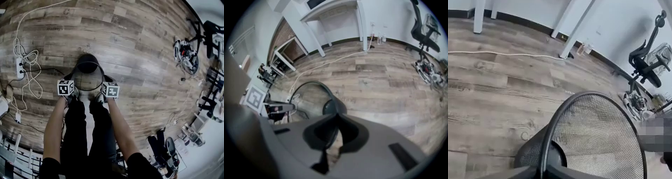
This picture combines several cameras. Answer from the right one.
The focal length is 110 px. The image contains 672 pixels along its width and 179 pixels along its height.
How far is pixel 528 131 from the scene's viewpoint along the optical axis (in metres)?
0.374

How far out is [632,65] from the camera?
1.477 meters

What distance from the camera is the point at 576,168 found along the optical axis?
36.6cm

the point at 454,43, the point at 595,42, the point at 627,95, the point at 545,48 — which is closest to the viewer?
the point at 454,43

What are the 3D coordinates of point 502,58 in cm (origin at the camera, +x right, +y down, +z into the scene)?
(-33.9, -20.3, 59.7)

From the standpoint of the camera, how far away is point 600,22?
1341 millimetres

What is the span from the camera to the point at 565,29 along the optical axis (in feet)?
4.425

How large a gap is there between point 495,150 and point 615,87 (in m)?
1.413

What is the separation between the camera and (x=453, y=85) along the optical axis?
0.323m

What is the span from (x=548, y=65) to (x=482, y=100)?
530 mm

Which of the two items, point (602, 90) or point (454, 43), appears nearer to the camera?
point (454, 43)

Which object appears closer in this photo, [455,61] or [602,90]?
[455,61]

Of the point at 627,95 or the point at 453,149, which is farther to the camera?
the point at 627,95

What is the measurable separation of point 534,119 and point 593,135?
0.339 m

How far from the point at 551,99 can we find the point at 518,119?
0.729ft

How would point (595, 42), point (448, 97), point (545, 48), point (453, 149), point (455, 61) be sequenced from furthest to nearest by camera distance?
point (595, 42) → point (545, 48) → point (455, 61) → point (448, 97) → point (453, 149)

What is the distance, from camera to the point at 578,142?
1.524 feet

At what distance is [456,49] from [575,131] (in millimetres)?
824

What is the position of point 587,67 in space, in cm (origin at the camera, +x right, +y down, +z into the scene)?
(29.9, -24.4, 121.0)

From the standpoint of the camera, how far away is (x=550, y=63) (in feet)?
2.718

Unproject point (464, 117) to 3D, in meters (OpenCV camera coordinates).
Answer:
(-0.330, 0.081, 0.274)

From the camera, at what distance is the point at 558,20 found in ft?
4.127

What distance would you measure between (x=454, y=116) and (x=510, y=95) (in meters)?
0.243
